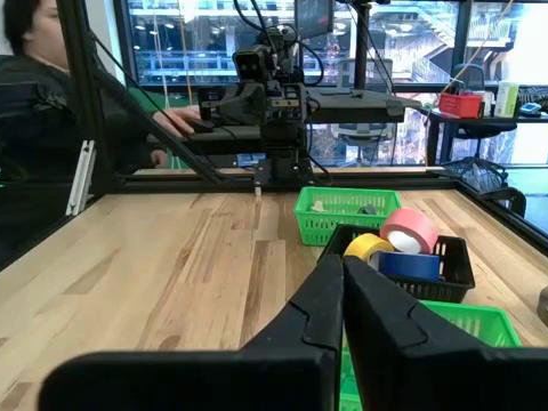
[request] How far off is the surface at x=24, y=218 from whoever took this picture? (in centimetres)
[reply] approx. 79.4 cm
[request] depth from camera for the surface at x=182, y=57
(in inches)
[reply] approx. 137.8 in
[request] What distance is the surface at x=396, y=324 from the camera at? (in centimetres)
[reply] approx. 6.4 cm
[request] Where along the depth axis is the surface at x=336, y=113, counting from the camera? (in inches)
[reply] approx. 42.9 in
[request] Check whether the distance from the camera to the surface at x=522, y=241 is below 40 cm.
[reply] nope
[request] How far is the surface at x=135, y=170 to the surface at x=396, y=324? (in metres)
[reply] approx. 0.905 m
